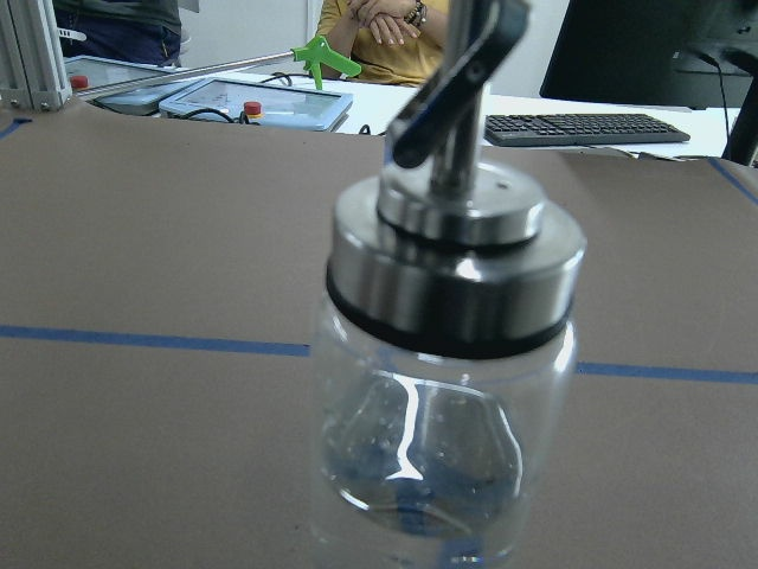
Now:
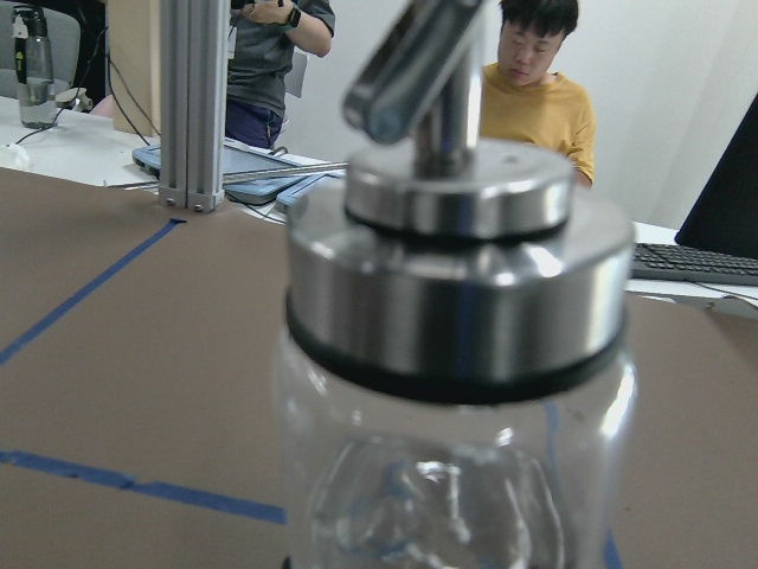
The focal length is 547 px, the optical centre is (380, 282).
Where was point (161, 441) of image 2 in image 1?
out of view
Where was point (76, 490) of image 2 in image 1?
out of view
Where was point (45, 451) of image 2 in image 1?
out of view
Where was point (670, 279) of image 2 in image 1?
[563, 144]
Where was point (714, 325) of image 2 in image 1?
[565, 162]
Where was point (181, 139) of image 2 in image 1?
[9, 34]
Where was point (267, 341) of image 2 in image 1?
[100, 211]
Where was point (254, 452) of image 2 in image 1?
[67, 294]
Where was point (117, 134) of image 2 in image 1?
out of view
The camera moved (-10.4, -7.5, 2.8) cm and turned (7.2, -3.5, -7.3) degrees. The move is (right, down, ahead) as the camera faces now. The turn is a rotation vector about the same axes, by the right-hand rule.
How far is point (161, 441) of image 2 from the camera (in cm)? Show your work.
Same point in image 1: out of view, so can't triangulate
Depth ≈ 32.6 cm
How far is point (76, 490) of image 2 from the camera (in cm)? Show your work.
Same point in image 1: out of view, so can't triangulate
Depth ≈ 28.7 cm
